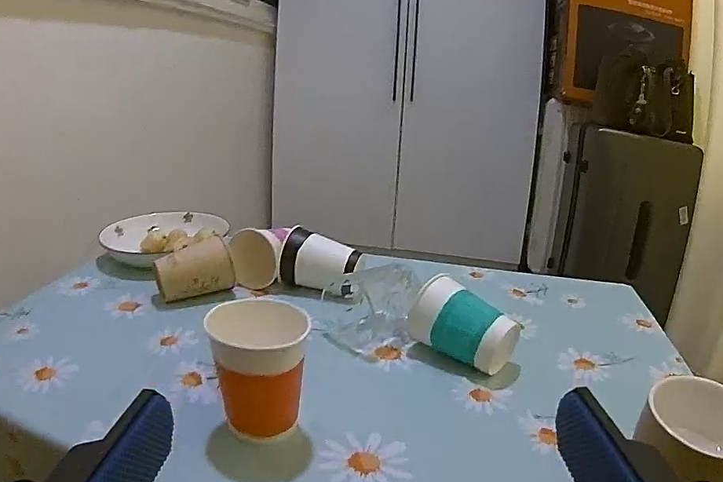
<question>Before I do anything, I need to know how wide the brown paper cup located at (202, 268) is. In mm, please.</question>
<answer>~57 mm</answer>
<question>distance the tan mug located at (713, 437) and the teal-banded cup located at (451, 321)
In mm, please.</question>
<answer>~254 mm</answer>
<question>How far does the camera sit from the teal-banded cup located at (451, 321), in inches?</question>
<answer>~17.0 in</answer>
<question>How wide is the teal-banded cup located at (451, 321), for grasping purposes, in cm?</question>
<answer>~6.1 cm</answer>
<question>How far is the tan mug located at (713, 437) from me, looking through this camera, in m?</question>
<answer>~0.275 m</answer>
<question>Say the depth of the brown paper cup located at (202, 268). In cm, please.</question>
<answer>~53.4 cm</answer>
